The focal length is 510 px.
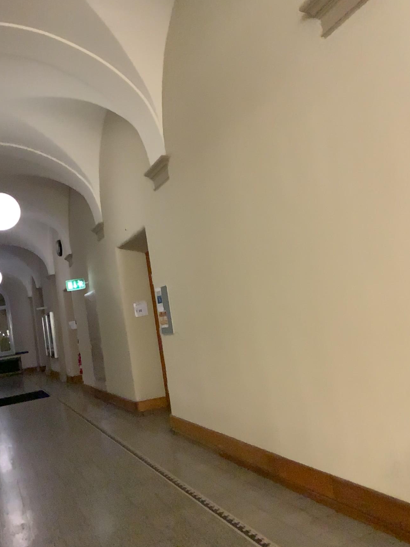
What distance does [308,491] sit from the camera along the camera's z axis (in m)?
3.74

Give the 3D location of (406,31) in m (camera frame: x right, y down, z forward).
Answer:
(1.02, -1.22, 2.52)

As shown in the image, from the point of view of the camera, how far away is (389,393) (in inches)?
116

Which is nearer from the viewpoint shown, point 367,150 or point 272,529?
point 367,150

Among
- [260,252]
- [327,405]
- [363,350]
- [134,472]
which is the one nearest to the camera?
[363,350]

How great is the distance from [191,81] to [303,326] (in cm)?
271

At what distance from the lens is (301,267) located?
11.8ft

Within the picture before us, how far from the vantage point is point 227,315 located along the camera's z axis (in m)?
4.72

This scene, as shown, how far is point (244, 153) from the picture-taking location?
413 cm

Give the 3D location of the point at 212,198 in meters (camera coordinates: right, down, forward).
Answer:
(0.08, -0.71, 4.72)

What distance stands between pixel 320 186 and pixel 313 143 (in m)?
0.29

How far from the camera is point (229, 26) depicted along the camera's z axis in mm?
4139

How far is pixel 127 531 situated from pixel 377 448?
1849 millimetres

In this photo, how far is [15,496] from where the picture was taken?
4665 mm

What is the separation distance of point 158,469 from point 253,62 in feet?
12.2

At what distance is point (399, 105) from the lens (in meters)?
2.62

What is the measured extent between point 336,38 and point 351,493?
9.37 ft

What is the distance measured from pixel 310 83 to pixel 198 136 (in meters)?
1.77

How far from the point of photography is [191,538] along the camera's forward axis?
3.37 meters

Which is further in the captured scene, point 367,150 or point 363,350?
point 363,350

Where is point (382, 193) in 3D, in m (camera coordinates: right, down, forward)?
(0.99, -0.45, 2.81)

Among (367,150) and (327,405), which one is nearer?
(367,150)

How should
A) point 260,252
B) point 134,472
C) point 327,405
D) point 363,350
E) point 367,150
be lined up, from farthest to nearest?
1. point 134,472
2. point 260,252
3. point 327,405
4. point 363,350
5. point 367,150
